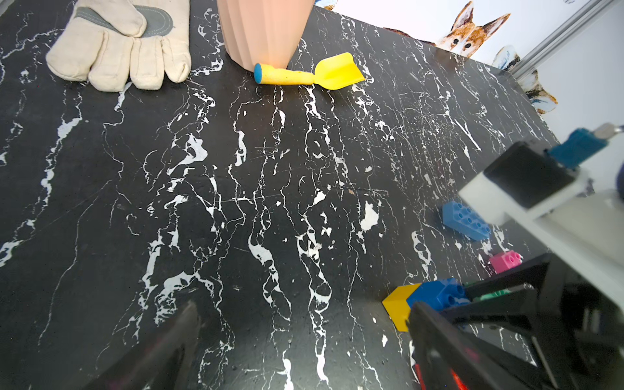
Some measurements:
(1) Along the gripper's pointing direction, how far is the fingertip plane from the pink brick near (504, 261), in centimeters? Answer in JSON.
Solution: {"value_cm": 17.0}
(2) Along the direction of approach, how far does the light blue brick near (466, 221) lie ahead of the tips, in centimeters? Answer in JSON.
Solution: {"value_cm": 19.9}
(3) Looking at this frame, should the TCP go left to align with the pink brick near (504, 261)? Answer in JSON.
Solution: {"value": false}
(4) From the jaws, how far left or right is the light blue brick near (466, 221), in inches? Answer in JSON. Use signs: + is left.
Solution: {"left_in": -9.2}
